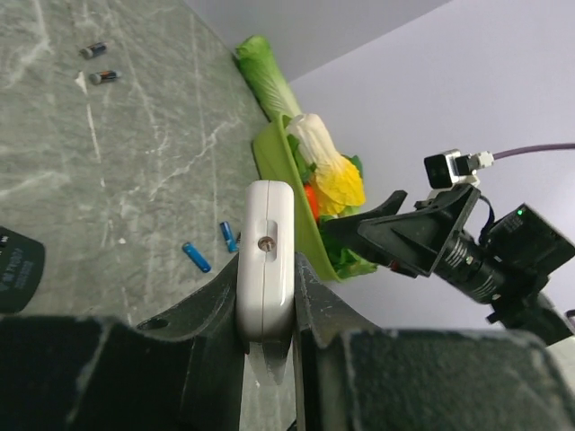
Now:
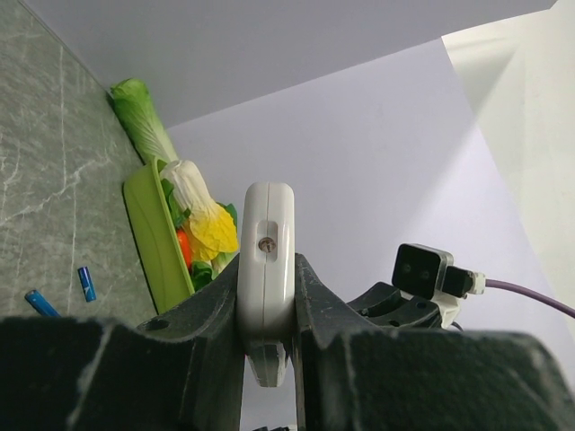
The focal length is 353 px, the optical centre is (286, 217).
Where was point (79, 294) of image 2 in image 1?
[223, 246]
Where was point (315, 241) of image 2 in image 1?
hidden
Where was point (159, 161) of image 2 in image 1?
[284, 116]
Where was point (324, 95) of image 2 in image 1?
[464, 19]
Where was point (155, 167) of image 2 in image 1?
[281, 123]
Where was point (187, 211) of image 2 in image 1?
[313, 165]
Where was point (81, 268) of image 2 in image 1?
[222, 223]
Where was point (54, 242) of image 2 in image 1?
[200, 200]
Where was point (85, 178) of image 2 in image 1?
[220, 139]
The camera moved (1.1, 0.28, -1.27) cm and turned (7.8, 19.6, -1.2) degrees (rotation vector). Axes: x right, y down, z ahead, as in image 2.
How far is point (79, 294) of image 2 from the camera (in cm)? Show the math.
Same point in image 1: (223, 246)
Lens distortion: small
Without the rotation = (223, 246) rotated by (-7.8, -19.6, 1.2) degrees = (80, 300)
Parallax in y = 300 - 294 = 6 px, too small to triangulate
Depth by eye: about 41.7 cm
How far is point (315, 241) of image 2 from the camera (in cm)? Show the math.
Same point in image 1: hidden, so can't triangulate
Depth by eye: about 89.0 cm
